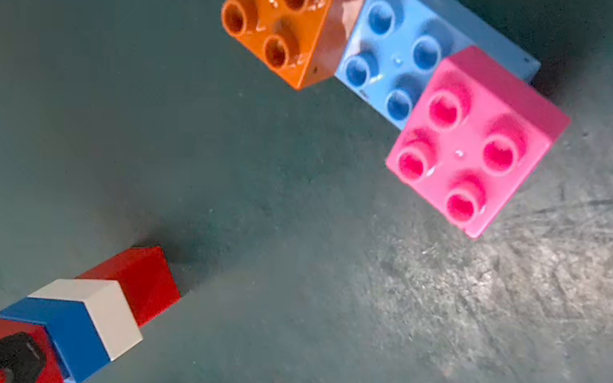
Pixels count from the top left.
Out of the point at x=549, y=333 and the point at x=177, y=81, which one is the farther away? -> The point at x=177, y=81
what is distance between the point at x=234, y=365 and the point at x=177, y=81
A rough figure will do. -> About 15 cm
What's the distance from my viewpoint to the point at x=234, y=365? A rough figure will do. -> About 29 cm
